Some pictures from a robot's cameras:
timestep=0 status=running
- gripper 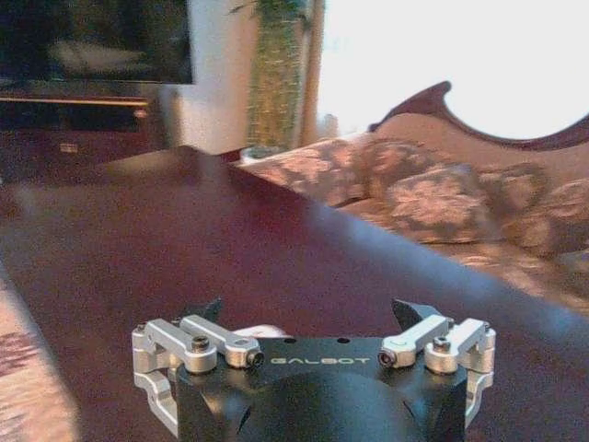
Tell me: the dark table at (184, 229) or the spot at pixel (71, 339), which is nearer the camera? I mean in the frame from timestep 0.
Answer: the spot at pixel (71, 339)
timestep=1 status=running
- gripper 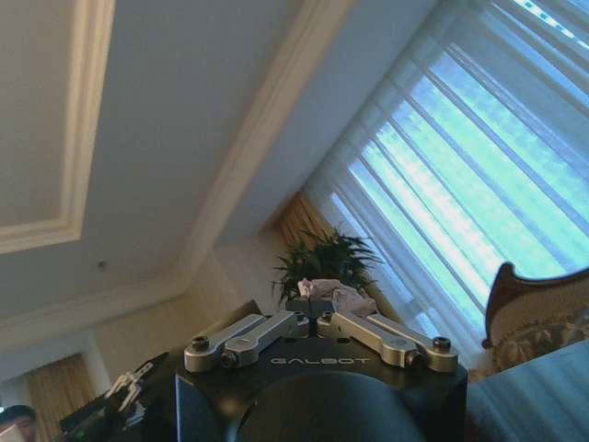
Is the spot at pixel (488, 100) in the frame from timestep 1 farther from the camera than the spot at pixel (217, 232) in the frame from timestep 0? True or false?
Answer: true
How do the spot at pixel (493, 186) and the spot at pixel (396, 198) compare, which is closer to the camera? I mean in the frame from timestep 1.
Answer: the spot at pixel (493, 186)
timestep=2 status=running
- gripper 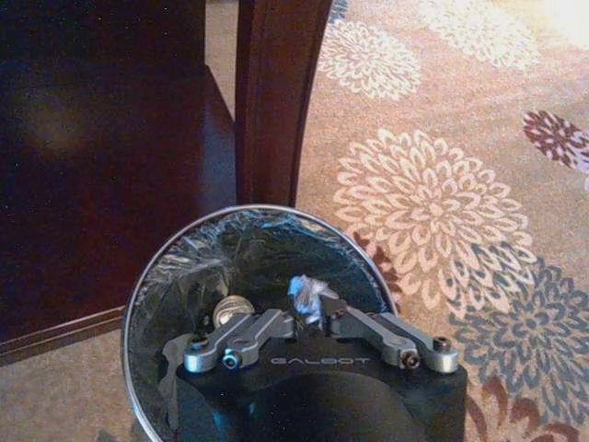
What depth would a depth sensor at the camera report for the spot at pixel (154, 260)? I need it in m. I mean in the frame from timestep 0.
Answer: 0.466 m
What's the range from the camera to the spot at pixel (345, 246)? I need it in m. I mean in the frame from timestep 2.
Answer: 0.353 m
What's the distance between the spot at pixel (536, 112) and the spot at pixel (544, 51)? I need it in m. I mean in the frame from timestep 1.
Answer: 0.315 m
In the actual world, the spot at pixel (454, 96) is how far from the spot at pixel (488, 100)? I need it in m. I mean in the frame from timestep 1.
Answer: 0.208 m
